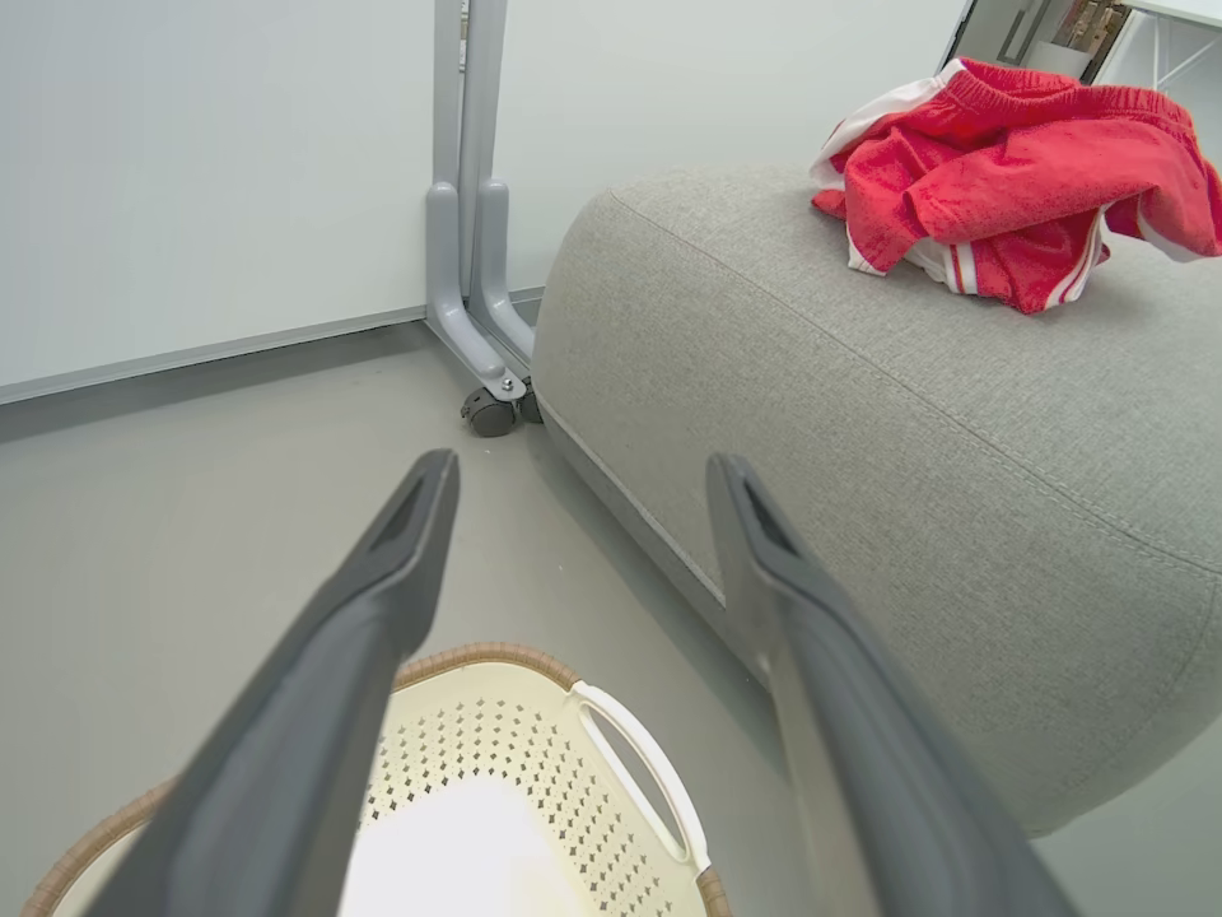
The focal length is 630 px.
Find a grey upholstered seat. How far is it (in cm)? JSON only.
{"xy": [1052, 475], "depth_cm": 31.2}
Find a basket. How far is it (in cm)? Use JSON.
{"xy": [508, 819], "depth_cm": 43.7}
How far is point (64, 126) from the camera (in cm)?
49.9
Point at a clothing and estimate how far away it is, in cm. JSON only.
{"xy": [984, 170], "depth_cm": 36.3}
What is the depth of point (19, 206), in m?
0.513
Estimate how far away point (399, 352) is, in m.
0.847
